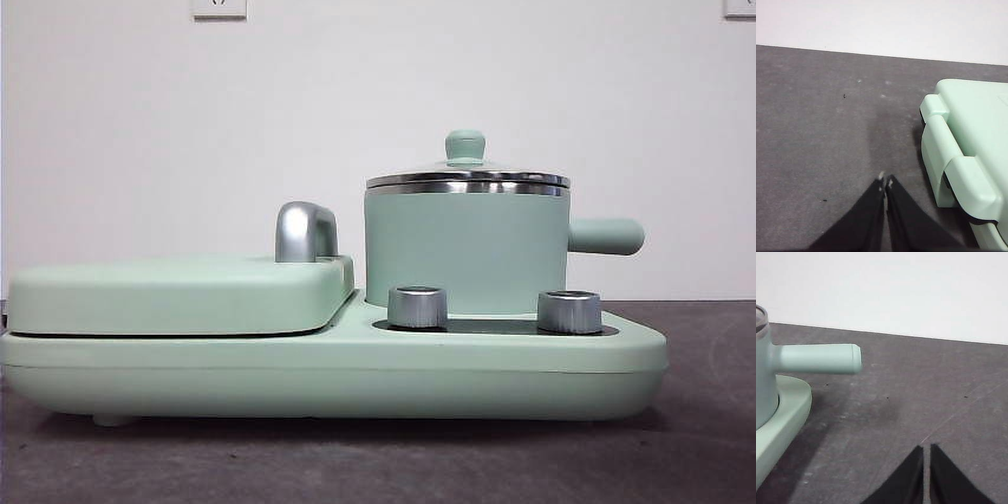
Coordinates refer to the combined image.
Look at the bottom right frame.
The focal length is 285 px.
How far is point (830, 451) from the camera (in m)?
0.330
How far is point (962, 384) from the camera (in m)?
0.512
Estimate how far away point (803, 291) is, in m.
0.699
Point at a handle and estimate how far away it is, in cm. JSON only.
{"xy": [819, 359], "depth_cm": 28.1}
